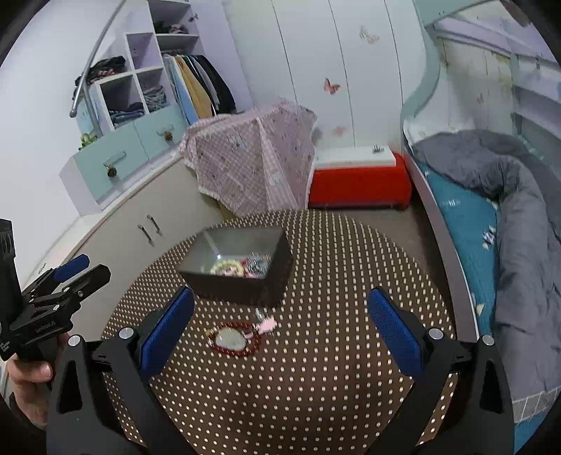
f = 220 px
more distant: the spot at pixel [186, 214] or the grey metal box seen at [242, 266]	spot at pixel [186, 214]
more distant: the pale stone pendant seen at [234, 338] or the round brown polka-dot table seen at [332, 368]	pale stone pendant
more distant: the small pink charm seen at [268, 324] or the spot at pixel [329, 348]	small pink charm seen at [268, 324]
